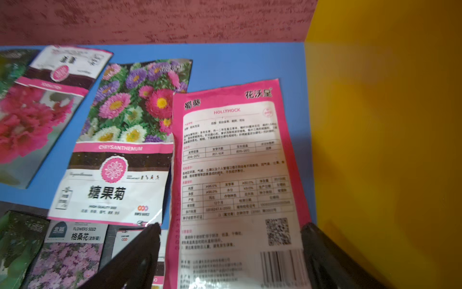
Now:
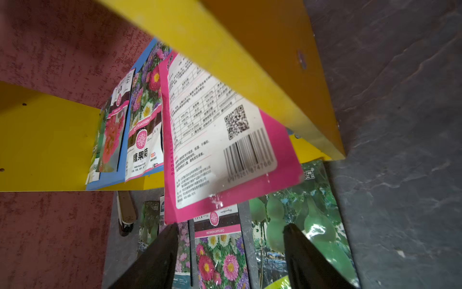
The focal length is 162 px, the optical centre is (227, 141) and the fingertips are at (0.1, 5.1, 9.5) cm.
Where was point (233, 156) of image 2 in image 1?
[271, 264]
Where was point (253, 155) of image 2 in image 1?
[292, 271]
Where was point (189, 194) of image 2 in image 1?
[204, 285]
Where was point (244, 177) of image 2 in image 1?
[279, 287]
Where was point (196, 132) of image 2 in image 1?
[226, 216]
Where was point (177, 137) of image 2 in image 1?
[196, 208]
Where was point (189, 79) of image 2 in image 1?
[225, 151]
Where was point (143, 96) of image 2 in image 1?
[129, 110]
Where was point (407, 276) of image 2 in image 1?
out of view
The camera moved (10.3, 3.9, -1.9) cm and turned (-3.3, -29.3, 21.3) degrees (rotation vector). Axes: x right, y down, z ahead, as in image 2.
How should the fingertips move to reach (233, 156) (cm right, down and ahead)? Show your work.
Match in image 1: (271, 264)
Lens distortion: small
Without the rotation = (271, 264) rotated by (3.3, 29.3, -21.3) degrees = (446, 248)
Disparity in x = 446 − 233 = 213 px
Pixels from centre = 446 − 227 = 219 px
Depth = (focal length × move right − pixels from centre × move ahead) ÷ disparity = (162 × 10.3 − 219 × (-1.9)) ÷ 213 = (1668.6 − (-416.1)) ÷ 213 = 2084.7 ÷ 213 = 9.8 cm
Right of the camera = (x − centre x) × depth ÷ focal length = (233 − 227) × 9.8 ÷ 162 = 0.4 cm
Down from the camera = (y − centre y) × depth ÷ focal length = (156 − 141) × 9.8 ÷ 162 = 0.9 cm
Offset = (right, down, depth) − fingertips = (0.4, 0.9, 9.8) − (0.1, 5.1, 9.5) = (0.3, -4.2, 0.3) cm
Between the fingers? no
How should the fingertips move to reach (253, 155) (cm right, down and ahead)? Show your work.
Match in image 1: (292, 271)
Lens distortion: small
Without the rotation = (292, 271) rotated by (3.3, 29.3, -21.3) degrees = (498, 258)
Disparity in x = 498 − 253 = 245 px
Pixels from centre = 498 − 227 = 271 px
Depth = (focal length × move right − pixels from centre × move ahead) ÷ disparity = (162 × 10.3 − 271 × (-1.9)) ÷ 245 = (1668.6 − (-514.9)) ÷ 245 = 2183.5 ÷ 245 = 8.9 cm
Right of the camera = (x − centre x) × depth ÷ focal length = (253 − 227) × 8.9 ÷ 162 = 1.4 cm
Down from the camera = (y − centre y) × depth ÷ focal length = (155 − 141) × 8.9 ÷ 162 = 0.8 cm
Offset = (right, down, depth) − fingertips = (1.4, 0.8, 8.9) − (0.1, 5.1, 9.5) = (1.3, -4.3, -0.6) cm
Between the fingers? no
